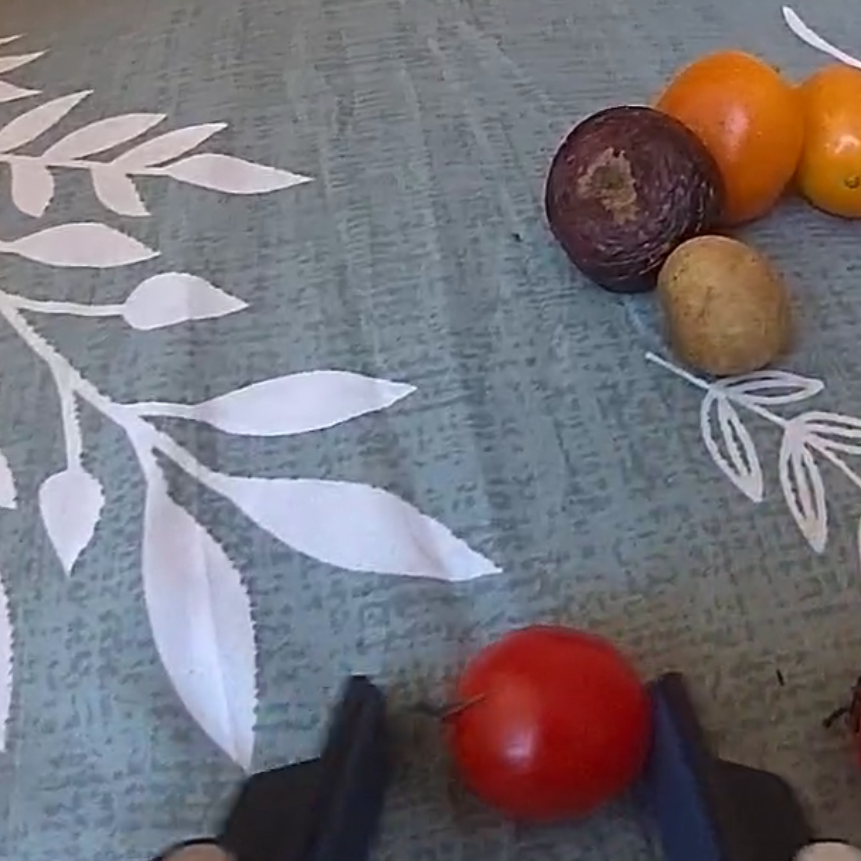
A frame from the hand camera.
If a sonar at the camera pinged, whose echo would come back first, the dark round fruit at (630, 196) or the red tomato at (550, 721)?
the red tomato

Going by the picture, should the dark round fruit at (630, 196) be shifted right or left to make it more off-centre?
right

